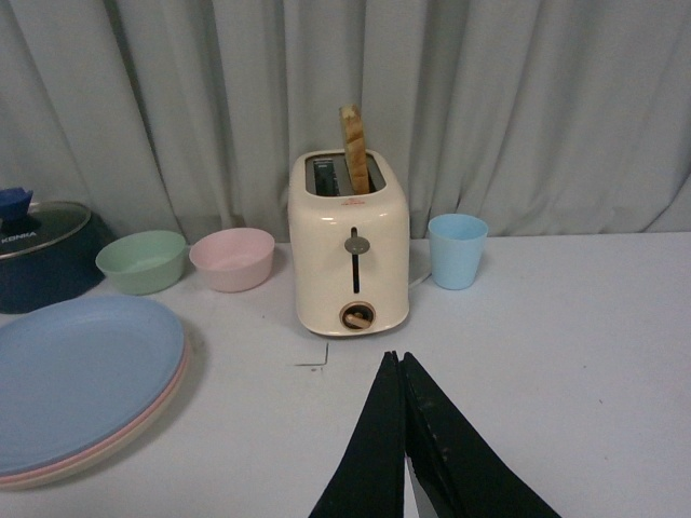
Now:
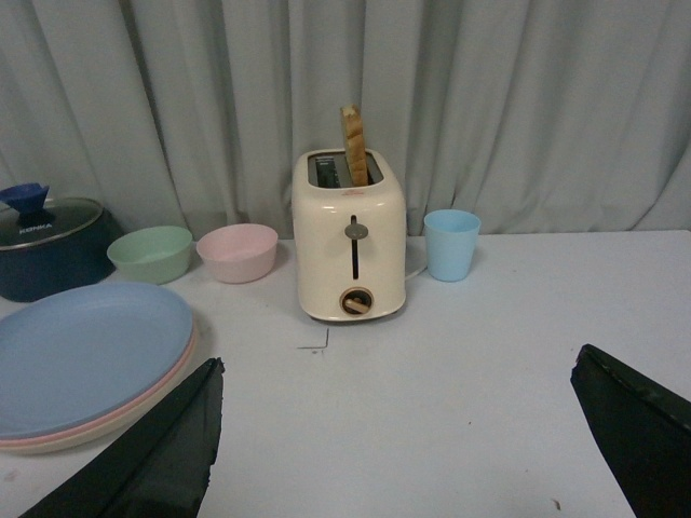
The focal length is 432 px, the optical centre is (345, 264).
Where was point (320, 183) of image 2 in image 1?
[318, 189]
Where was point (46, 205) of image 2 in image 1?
[31, 210]
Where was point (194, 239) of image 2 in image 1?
[188, 243]
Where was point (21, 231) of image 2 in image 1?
[3, 240]
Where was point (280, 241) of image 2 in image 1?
[277, 245]
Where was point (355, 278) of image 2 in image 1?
[356, 293]
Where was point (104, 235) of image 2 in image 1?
[93, 241]
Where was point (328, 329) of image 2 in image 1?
[328, 344]
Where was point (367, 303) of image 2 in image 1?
[369, 318]
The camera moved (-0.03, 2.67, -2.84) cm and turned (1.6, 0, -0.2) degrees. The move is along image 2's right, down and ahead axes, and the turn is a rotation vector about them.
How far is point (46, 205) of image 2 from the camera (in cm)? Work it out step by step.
Match in image 1: (31, 210)
Lens distortion: small
With the camera's turn undone = (31, 210) rotated by (-1.6, 0, 0.2) degrees = (32, 221)
Parallax in y = 221 - 205 = 16 px
Pixels from centre = 221 - 264 = -43 px
Depth = (focal length × move down - pixels from centre × move ahead) / parallax = (432 × 2.67 - (-43) × (-2.84)) / 16 = (1153.44 - 122.12) / 16 = 1031.32 / 16 = 64.5 cm
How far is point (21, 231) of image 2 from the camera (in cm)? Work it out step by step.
Match in image 1: (3, 240)
Lens distortion: small
With the camera's turn undone = (3, 240) rotated by (-1.6, 0, 0.2) degrees = (3, 251)
Parallax in y = 251 - 231 = 20 px
Pixels from centre = 251 - 264 = -13 px
Depth = (focal length × move down - pixels from centre × move ahead) / parallax = (432 × 2.67 - (-13) × (-2.84)) / 20 = (1153.44 - 36.92) / 20 = 1116.52 / 20 = 55.8 cm
